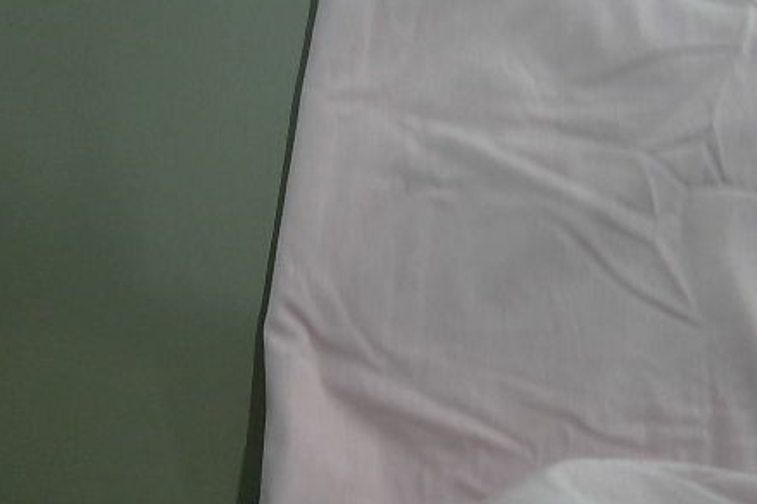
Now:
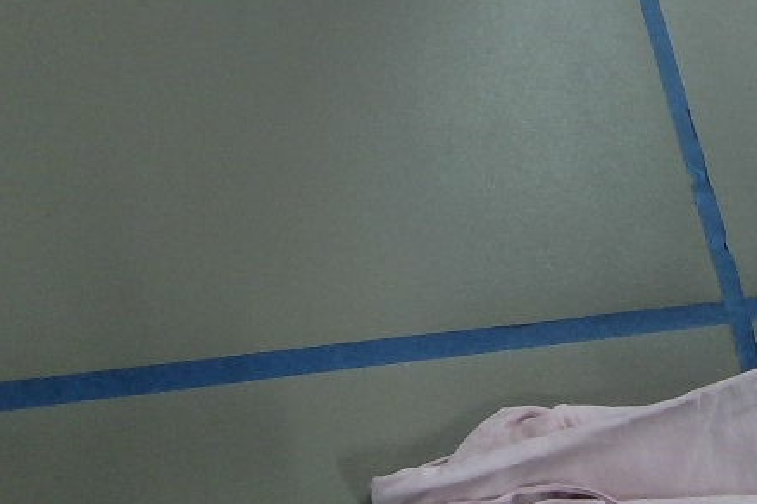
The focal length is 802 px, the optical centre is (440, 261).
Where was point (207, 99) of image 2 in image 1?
out of view
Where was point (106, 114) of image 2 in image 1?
out of view
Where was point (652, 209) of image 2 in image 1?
out of view
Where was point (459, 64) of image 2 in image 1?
out of view
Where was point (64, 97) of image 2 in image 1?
out of view
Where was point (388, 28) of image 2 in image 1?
out of view
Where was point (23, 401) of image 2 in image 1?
out of view
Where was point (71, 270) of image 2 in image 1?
out of view
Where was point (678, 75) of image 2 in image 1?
out of view
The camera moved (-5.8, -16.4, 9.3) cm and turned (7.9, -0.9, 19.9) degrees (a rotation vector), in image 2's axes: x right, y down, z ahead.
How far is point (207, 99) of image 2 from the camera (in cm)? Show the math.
Match in image 1: out of view, so can't triangulate
Depth ≈ 31.2 cm
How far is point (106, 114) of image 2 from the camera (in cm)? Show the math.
Match in image 1: out of view, so can't triangulate
Depth ≈ 30.3 cm
